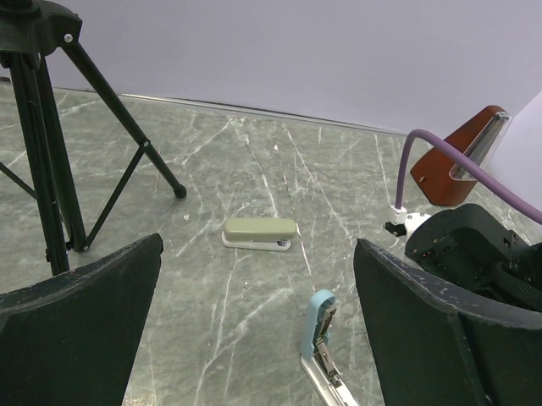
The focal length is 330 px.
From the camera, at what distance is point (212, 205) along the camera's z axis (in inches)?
20.82

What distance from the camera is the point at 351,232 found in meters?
0.577

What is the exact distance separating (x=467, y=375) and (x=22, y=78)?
27.2cm

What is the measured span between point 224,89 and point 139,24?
0.197 m

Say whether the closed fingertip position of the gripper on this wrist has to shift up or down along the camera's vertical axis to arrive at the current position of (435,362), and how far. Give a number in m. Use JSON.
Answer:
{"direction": "down", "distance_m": 0.019}

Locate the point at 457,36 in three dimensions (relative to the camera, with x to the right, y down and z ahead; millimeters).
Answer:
(385, -346, 672)

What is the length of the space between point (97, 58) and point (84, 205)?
303 millimetres

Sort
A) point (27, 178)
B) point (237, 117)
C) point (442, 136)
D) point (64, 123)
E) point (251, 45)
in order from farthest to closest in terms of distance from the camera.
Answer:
point (442, 136)
point (237, 117)
point (251, 45)
point (64, 123)
point (27, 178)

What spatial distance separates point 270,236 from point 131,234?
193 millimetres

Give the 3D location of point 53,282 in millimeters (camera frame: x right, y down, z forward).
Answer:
(-59, 21, 90)

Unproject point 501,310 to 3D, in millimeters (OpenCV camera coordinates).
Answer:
(51, 23, 72)

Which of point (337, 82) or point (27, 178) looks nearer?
point (27, 178)

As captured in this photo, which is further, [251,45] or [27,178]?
[251,45]

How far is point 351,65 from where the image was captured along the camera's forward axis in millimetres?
697

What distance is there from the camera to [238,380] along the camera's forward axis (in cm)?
37.8

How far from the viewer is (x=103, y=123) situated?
575 mm

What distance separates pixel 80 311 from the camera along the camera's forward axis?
0.086 meters

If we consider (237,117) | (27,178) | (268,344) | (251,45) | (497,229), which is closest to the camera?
(497,229)

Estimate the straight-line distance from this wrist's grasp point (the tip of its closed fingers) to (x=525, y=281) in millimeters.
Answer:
239

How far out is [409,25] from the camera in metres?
0.642

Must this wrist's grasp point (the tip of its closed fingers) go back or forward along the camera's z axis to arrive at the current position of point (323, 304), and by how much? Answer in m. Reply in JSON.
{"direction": "forward", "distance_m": 0.199}

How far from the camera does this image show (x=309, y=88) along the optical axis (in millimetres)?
726

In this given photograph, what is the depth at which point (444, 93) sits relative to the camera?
78.2 cm

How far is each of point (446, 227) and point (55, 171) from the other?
0.351m

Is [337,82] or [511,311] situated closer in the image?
[511,311]

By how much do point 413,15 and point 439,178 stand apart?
1.044 ft

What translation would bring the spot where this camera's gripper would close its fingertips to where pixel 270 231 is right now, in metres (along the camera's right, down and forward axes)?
(0.007, 0.019, 0.322)
